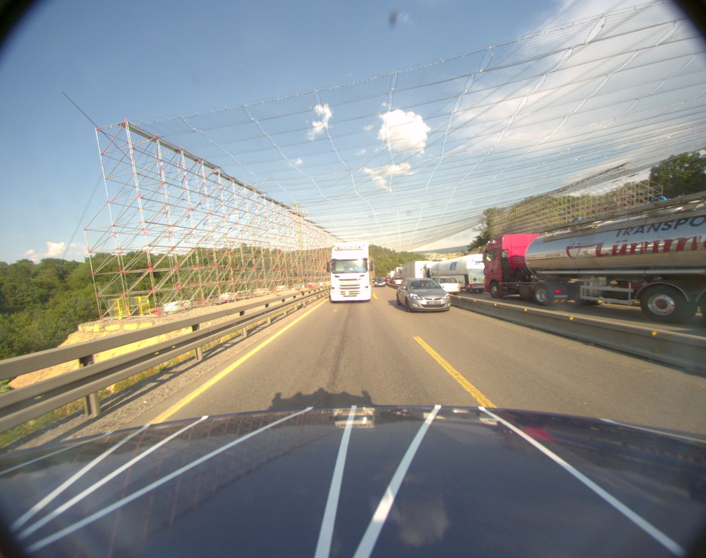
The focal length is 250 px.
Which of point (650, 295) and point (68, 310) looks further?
point (68, 310)

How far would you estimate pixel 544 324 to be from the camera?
20.9ft

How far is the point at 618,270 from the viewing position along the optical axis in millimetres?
8301

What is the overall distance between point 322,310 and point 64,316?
64.1m

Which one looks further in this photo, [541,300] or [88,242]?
[88,242]

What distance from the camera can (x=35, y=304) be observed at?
2506 inches

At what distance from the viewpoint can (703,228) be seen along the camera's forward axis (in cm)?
621

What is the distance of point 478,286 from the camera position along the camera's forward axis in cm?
1951

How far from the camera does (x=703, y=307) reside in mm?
6042

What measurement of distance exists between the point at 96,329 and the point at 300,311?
2033 centimetres

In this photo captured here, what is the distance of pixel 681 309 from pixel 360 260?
1264cm

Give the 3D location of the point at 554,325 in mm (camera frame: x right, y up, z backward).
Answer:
(4851, -1055, -6015)

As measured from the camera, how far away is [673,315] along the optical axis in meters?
6.67

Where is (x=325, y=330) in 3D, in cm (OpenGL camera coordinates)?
(-96, -159, -809)

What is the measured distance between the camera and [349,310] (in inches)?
509

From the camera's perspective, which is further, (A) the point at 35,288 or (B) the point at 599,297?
(A) the point at 35,288

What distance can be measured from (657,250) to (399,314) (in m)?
7.94

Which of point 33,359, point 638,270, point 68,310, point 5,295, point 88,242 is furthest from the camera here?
point 5,295

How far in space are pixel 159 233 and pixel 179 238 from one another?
504cm

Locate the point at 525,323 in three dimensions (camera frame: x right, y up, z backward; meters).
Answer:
(4.89, -1.19, -7.10)

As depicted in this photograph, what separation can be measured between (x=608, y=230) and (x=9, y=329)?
78.5 metres

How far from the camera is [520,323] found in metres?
7.32

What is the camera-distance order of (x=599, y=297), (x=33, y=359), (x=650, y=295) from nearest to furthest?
(x=650, y=295) < (x=599, y=297) < (x=33, y=359)
